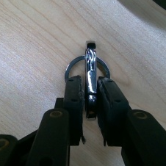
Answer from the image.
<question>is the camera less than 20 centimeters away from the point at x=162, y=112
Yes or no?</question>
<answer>yes</answer>
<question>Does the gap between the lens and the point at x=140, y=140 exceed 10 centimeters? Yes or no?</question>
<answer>no</answer>
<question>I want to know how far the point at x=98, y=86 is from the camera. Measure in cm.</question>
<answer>9.2 centimeters</answer>
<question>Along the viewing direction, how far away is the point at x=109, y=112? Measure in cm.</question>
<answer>7.4 centimeters</answer>
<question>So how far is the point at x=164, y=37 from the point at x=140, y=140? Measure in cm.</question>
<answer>7.7 centimeters</answer>
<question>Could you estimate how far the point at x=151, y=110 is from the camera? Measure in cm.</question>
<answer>11.2 centimeters</answer>
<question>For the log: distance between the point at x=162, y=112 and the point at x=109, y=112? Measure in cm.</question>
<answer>5.8 centimeters</answer>
